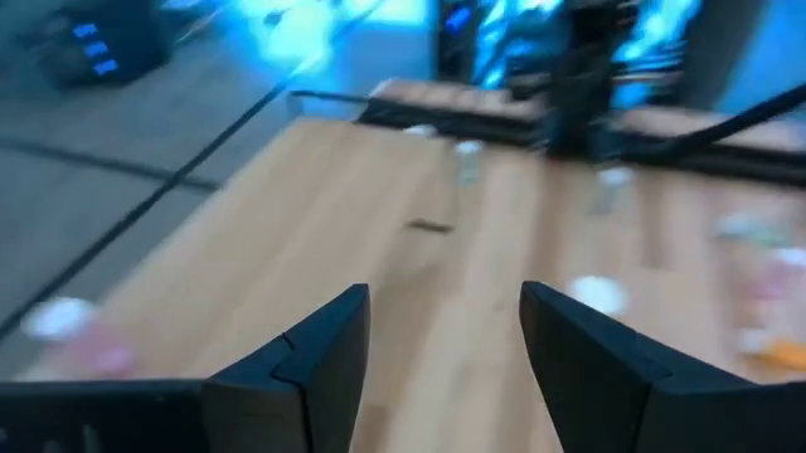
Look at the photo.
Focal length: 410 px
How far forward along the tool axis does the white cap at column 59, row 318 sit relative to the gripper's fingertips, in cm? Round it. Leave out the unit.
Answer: 11
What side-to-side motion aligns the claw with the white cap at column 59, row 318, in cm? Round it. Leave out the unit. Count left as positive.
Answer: 21
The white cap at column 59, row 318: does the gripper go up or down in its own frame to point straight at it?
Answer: down
